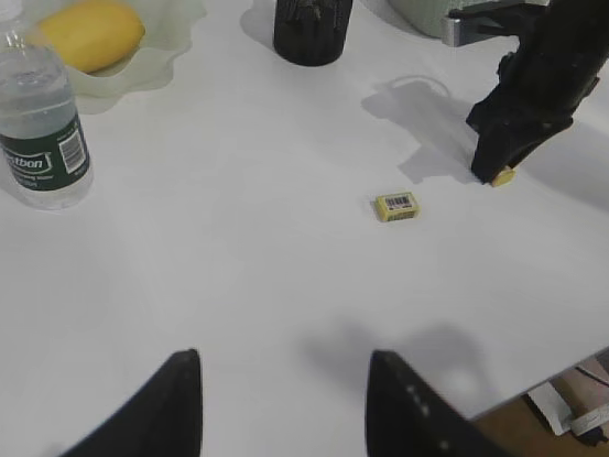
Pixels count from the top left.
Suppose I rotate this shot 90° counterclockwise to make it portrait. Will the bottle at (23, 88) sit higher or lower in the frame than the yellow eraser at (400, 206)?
Lower.

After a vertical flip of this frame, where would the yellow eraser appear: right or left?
Right.

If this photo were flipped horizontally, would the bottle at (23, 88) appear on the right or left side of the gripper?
Right.

